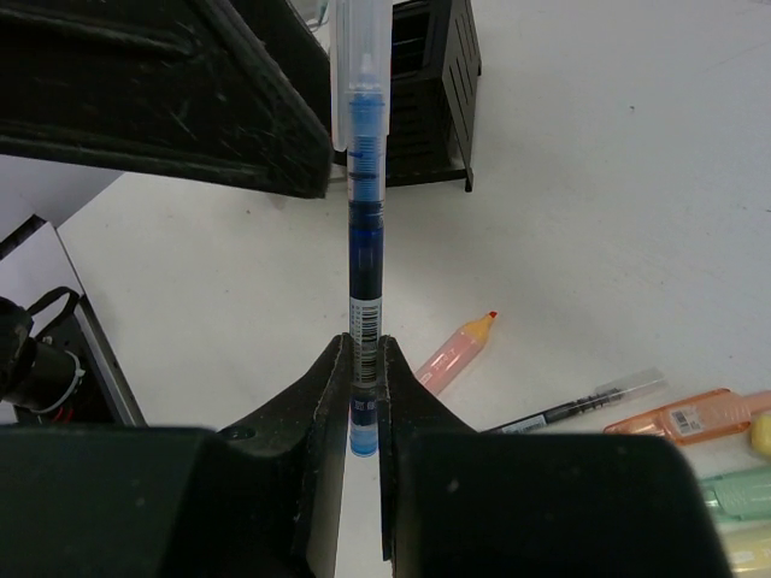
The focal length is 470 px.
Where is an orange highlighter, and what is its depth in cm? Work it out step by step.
Pixel: (713, 414)
Endpoints: (684, 399), (695, 443)
Apparent size = √((695 - 684)² + (443 - 399)²) = 45 px
Physical size ≈ 2.6 cm
Depth = focal length · physical size / apparent size = 470 · 2.6 / 45 = 27.2 cm
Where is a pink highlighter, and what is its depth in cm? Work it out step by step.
Pixel: (466, 342)
Endpoints: (449, 338), (470, 359)
Apparent size = √((470 - 449)² + (359 - 338)²) = 30 px
Physical size ≈ 2.3 cm
Depth = focal length · physical size / apparent size = 470 · 2.3 / 30 = 36.0 cm
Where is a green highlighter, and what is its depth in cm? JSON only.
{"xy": [745, 505], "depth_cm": 26.2}
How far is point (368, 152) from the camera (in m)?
0.12
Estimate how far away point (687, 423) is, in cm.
28.9
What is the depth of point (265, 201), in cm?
54.0
